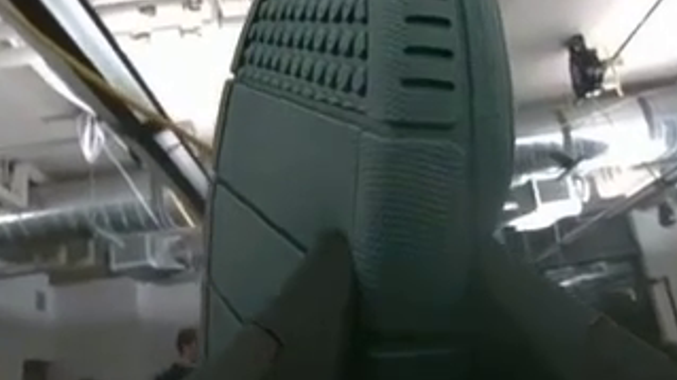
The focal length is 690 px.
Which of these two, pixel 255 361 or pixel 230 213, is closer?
pixel 255 361

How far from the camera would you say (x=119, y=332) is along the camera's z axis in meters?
5.184

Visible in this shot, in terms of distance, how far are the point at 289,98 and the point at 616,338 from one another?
0.079m

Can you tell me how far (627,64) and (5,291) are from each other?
481.6cm

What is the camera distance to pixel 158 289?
5.303 metres

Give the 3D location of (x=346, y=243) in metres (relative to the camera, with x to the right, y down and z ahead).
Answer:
(0.001, 0.007, 0.100)

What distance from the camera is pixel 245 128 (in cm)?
15.6

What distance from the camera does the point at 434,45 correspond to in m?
0.099

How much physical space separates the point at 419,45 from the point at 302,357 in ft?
0.166

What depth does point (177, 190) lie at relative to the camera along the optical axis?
10.667 feet

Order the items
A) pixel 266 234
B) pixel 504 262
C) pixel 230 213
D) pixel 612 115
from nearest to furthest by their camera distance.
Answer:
pixel 504 262 → pixel 266 234 → pixel 230 213 → pixel 612 115

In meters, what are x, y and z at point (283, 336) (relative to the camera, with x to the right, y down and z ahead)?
(-0.006, 0.015, 0.072)

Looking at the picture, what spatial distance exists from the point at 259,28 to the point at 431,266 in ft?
0.286

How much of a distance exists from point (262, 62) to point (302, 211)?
48mm

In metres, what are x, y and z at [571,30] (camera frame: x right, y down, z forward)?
(1.426, -0.973, 4.128)

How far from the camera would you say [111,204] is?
5.054 metres

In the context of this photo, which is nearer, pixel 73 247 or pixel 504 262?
pixel 504 262

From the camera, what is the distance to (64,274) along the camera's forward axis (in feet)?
17.446

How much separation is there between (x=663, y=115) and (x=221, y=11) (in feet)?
11.084

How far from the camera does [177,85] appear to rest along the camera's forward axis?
3488 millimetres

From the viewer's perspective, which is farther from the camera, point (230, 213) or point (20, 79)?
point (20, 79)

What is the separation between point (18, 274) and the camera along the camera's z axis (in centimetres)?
530.8

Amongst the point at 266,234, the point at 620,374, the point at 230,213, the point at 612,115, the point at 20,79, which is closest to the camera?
the point at 620,374
